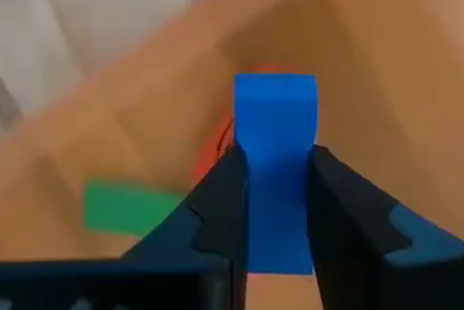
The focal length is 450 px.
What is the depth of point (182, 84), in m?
0.177
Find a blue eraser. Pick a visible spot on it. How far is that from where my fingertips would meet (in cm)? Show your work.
Where the fingertips would meet: pixel (280, 167), depth ≈ 10.9 cm
Blue eraser: pixel (277, 98), depth ≈ 9.3 cm
Forward = object depth - fingertip depth = 9.3 - 10.9 = -1.6 cm
Right of the fingertips ≈ -0.2 cm
Down from the fingertips ≈ -1.7 cm
Total distance = √(forward² + right² + down²) = √((-1.6)² + (-0.2)² + (-1.7)²) = 2.3 cm
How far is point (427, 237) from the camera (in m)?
0.065
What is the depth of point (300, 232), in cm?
9.8
